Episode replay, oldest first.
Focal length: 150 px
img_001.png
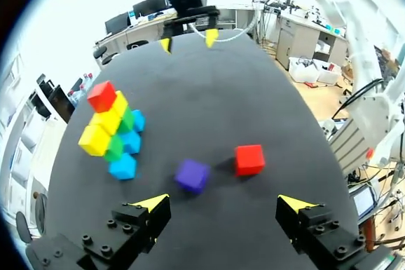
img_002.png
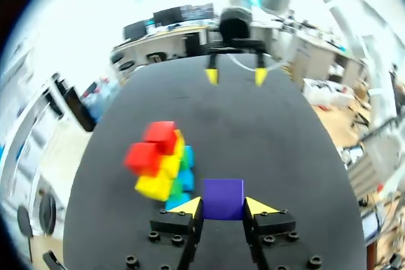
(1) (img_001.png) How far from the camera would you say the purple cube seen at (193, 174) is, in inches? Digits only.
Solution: 6.6
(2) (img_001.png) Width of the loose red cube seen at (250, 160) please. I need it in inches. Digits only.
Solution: 1.4
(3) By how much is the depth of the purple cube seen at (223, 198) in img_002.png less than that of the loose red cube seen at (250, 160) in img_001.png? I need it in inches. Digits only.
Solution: 2.9
